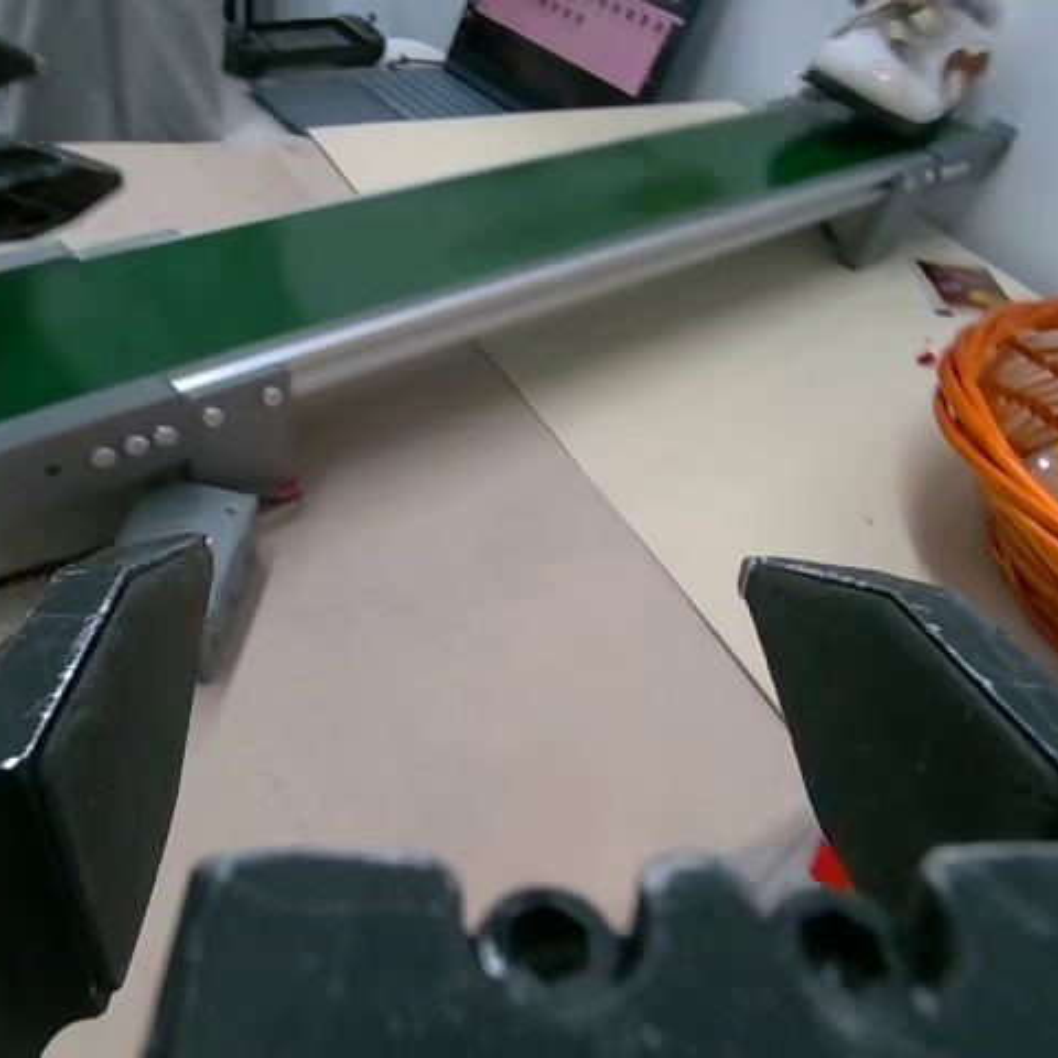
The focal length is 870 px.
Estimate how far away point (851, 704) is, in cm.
8.2
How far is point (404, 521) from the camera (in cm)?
34.6
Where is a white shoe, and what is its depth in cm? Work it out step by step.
Location: (904, 60)
Edges: (814, 66), (986, 66)
Size in the image = 986 − 814 = 172 px
True size ≈ 10.5 cm
Depth = focal length × true size ÷ size in the image = 870 × 10.5 ÷ 172 = 53.1 cm
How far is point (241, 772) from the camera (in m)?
0.26
